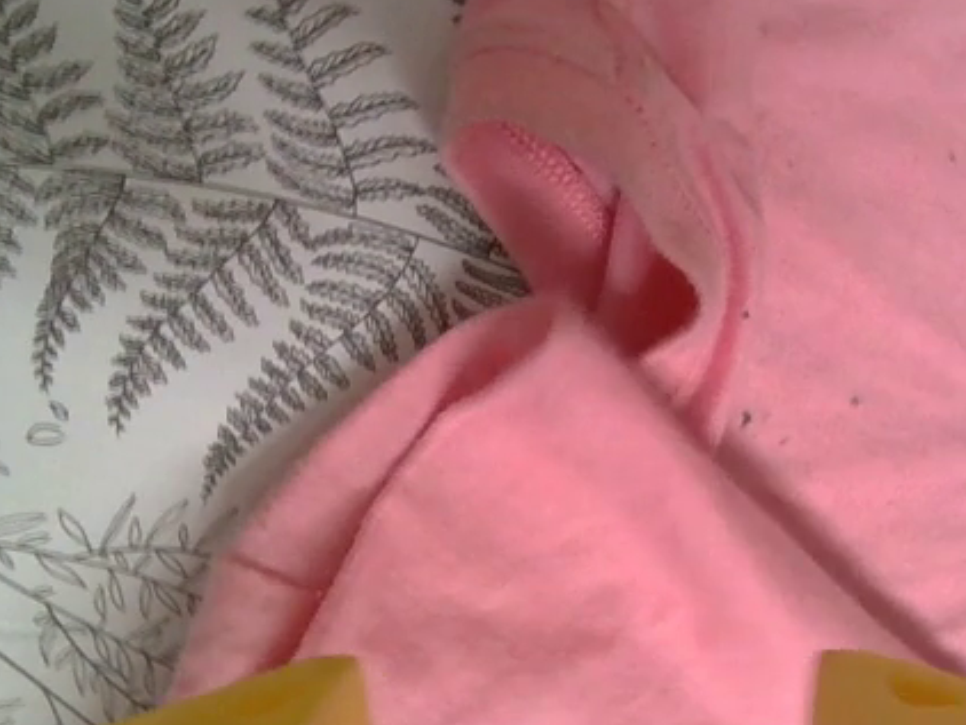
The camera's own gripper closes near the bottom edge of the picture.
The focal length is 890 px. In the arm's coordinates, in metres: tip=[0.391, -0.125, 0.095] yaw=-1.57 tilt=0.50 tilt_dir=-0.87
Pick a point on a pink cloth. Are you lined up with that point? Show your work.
Pink cloth: pixel (864, 275)
Going straight down, the gripper lands at: (433, 515)
Offset right in the image ~ 0.098 m
Offset up in the image ~ 0.039 m
Image right, in the arm's axes = (cos(yaw), sin(yaw)) = (cos(-1.57), sin(-1.57)) = (0.001, -1.000)
Image up, in the arm's axes = (-sin(yaw), cos(yaw)) = (1.000, 0.001)
Move = offset right * image right + offset up * image up = 0.098 * (0.001, -1.000) + 0.039 * (1.000, 0.001) = (0.039, -0.098) m
Goal = tip + move = (0.391, -0.125) + (0.039, -0.098) = (0.430, -0.223) m
Length of the move = sqrt(0.039**2 + (-0.098)**2) = 0.105 m
Lined up (within 0.02 m)? 0.105 >= 0.02, so no
